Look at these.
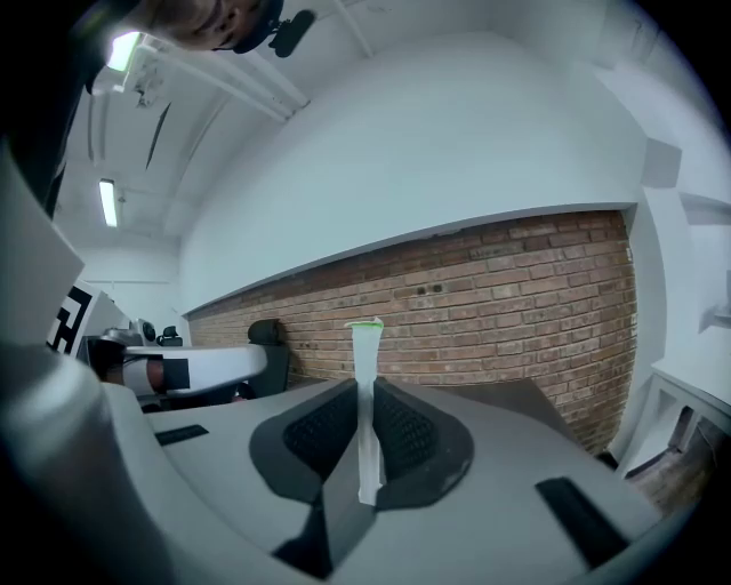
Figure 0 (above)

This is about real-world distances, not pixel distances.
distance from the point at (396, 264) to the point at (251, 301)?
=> about 122.6 centimeters
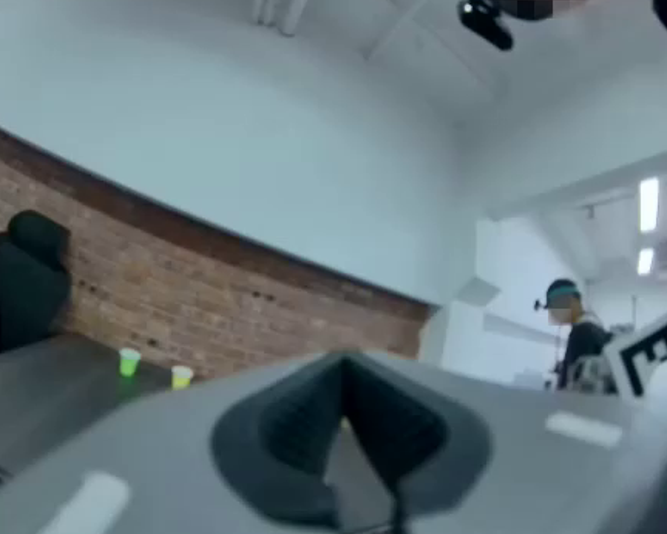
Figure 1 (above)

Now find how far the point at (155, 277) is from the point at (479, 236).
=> about 176.2 centimeters
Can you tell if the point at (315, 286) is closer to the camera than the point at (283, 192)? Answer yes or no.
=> no
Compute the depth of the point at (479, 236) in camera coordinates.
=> about 132.9 centimeters
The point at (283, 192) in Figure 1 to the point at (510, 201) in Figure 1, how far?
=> about 137.0 centimeters
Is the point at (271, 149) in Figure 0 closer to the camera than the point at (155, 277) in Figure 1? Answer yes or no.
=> no
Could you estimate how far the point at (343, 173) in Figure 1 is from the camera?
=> about 115.4 centimeters
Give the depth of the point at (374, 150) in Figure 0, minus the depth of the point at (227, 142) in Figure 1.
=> -24.7 centimeters
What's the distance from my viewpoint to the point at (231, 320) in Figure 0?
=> about 149.4 centimeters
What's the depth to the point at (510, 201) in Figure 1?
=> about 122.1 centimeters
